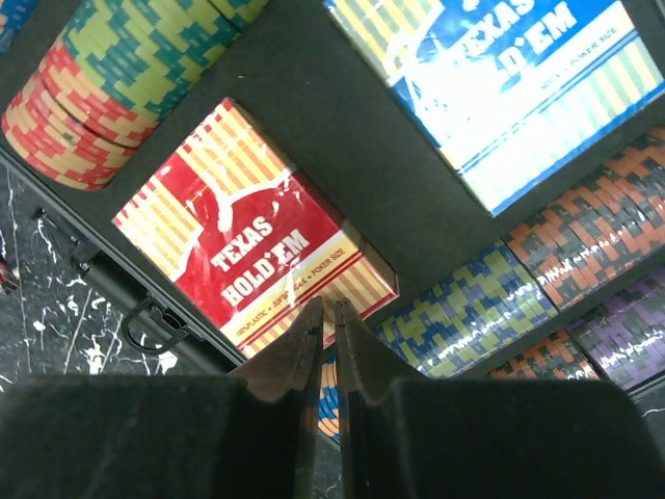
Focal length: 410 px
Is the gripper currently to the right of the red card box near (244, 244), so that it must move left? yes
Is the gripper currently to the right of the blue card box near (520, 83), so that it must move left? no
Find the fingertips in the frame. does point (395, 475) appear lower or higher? lower
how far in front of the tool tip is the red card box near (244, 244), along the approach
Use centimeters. 1.7 centimeters
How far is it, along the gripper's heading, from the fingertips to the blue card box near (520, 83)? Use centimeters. 4.1 centimeters
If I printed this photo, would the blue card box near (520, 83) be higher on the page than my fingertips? yes
